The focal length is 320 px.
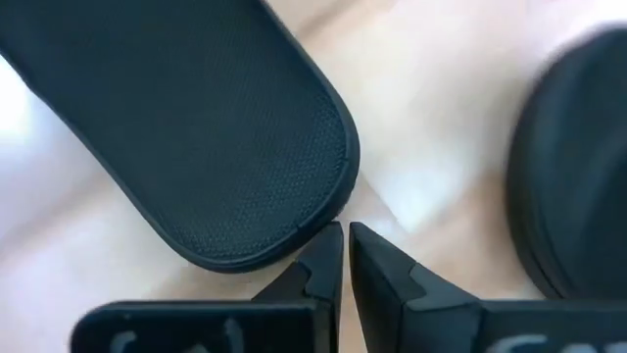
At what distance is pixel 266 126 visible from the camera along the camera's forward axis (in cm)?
12.0

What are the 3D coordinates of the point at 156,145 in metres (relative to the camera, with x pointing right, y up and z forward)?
(-0.060, 0.014, 0.120)

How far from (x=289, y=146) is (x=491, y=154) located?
0.096 metres

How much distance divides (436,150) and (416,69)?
4.0cm

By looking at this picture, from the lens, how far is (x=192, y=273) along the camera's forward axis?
13.5 cm

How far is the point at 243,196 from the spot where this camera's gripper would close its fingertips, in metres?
0.039

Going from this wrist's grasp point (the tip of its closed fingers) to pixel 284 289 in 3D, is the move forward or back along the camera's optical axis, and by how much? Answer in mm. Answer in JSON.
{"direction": "back", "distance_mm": 49}

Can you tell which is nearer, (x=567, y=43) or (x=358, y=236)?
(x=358, y=236)

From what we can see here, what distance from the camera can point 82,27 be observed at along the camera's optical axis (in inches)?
4.92

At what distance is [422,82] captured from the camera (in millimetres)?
151

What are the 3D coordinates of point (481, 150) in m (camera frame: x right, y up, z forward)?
(0.077, 0.014, 0.147)

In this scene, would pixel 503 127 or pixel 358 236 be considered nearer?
pixel 358 236

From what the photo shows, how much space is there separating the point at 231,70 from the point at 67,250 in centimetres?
10.4

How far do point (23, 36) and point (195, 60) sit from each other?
69 millimetres

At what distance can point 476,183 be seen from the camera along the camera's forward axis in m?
0.144

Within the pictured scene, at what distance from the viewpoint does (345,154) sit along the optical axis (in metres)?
0.118

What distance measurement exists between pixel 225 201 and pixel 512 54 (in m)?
0.152

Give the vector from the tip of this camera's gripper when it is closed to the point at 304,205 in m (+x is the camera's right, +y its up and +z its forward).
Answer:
(-0.014, 0.010, 0.005)

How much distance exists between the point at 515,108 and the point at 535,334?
14.5 centimetres

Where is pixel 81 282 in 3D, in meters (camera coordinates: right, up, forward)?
(-0.099, -0.043, 0.133)

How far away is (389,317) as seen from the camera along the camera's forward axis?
0.064 metres

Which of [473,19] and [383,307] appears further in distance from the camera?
[473,19]

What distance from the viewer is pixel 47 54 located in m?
0.124

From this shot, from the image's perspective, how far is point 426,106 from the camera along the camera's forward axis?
0.149m

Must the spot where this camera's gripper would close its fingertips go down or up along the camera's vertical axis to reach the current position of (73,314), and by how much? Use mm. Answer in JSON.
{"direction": "down", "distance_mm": 36}
